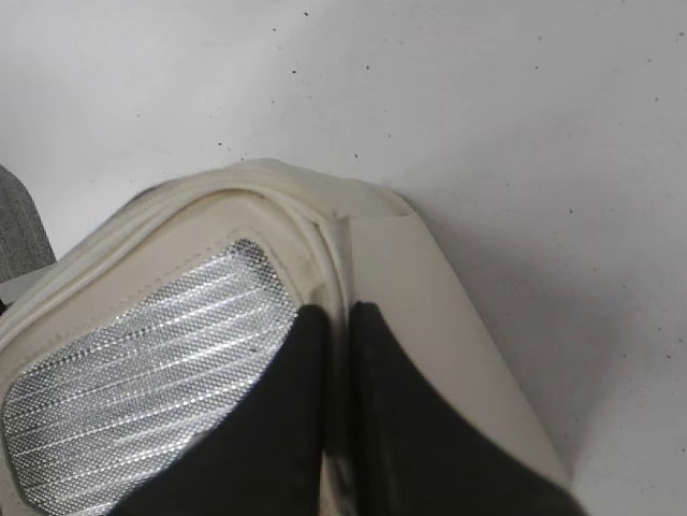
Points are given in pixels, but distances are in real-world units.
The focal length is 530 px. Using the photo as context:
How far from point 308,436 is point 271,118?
21.4 cm

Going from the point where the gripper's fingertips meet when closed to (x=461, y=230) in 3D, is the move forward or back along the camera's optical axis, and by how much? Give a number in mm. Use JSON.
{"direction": "forward", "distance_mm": 112}

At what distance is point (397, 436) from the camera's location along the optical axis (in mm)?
70

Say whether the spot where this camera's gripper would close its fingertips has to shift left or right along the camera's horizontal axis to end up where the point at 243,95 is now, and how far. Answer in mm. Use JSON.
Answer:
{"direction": "left", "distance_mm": 51}

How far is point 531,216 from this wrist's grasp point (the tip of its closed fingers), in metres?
0.133

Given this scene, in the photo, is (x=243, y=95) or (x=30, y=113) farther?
(x=30, y=113)

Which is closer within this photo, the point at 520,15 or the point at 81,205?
the point at 520,15

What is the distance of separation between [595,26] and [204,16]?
0.608 ft

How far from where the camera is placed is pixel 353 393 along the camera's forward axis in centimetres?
9.9

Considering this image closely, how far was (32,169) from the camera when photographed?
0.326 m

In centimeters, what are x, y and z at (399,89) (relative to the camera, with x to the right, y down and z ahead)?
(2.4, -6.7, 23.9)

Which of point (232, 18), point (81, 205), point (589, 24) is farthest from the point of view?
point (81, 205)

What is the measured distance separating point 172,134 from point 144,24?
62 mm

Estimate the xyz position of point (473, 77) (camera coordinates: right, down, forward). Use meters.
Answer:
(0.055, -0.069, 0.227)

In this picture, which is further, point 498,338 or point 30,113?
point 30,113

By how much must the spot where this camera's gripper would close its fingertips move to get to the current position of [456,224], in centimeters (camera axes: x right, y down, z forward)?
(5.0, -3.2, 11.2)

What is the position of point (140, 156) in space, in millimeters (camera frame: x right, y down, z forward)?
(-115, -46, 295)

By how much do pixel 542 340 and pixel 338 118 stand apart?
0.135 m

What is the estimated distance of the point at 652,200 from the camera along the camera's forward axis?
20.6cm

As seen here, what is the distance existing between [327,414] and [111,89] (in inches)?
10.39

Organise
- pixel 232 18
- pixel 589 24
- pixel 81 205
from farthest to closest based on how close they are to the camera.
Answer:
pixel 81 205 → pixel 232 18 → pixel 589 24

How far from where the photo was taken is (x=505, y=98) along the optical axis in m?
0.223

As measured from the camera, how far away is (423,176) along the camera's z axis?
0.779 feet

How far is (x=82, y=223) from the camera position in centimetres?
31.4

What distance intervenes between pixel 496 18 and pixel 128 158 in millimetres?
206

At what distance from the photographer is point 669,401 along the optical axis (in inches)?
8.20

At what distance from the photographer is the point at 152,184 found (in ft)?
0.961
